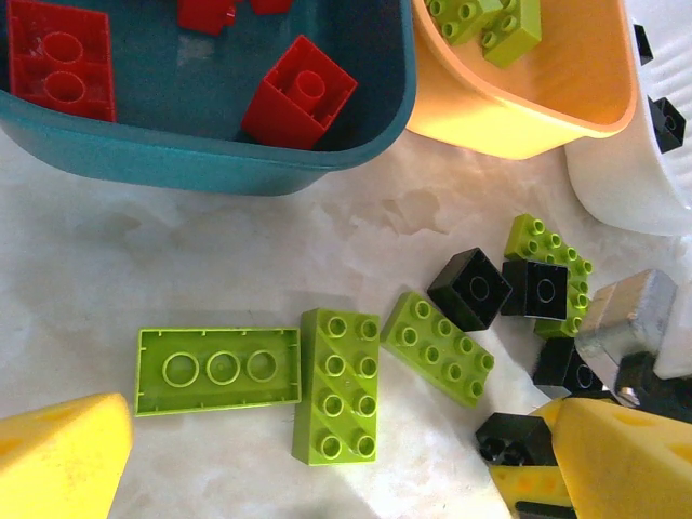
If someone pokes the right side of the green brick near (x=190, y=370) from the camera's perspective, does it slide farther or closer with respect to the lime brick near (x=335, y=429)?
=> farther
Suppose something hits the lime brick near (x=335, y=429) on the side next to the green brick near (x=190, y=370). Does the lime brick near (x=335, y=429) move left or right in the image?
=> right
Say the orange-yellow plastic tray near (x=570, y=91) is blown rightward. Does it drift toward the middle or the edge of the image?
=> the edge
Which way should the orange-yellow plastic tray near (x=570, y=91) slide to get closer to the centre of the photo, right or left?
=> left
